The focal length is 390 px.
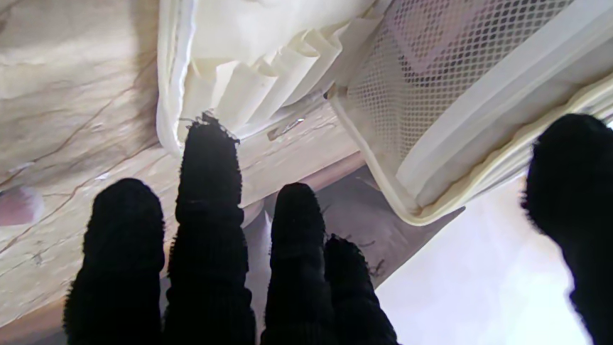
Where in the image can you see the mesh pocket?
(496, 12)

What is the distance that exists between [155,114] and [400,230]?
58.7cm

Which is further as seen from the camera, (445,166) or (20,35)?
(445,166)

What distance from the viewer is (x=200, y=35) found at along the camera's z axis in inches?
5.69

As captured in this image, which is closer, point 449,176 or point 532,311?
point 449,176

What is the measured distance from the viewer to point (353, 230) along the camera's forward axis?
2.188 feet

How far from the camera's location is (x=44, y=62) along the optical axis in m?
0.12

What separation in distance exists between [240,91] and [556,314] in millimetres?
820

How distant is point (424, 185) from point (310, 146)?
9.42 inches

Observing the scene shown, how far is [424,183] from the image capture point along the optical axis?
0.857 feet

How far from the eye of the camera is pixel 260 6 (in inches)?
6.05

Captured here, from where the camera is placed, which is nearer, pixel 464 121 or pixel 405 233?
pixel 464 121

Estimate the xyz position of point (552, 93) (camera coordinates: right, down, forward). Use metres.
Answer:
(0.114, -0.037, 0.190)

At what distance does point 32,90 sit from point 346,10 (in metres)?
0.15

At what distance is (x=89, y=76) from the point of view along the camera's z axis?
145 mm

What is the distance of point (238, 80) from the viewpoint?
0.18 metres

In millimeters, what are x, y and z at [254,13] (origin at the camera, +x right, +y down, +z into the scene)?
(-21, -63, 154)

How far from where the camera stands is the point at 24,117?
0.464 feet
